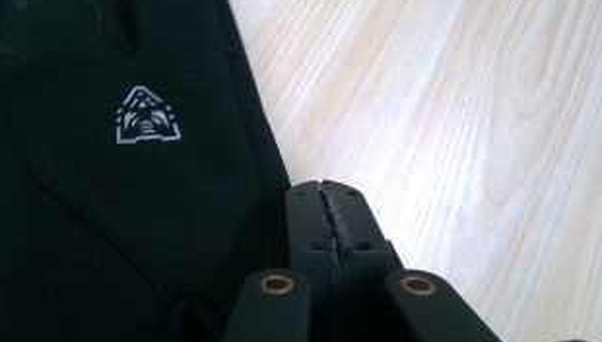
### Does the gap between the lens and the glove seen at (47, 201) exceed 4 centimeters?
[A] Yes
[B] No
A

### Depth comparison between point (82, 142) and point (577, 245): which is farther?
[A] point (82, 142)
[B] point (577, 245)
B

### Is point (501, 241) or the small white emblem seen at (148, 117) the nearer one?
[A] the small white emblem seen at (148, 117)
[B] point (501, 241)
A

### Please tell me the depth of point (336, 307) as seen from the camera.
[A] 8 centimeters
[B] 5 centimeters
A

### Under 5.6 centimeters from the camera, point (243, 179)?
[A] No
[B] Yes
A

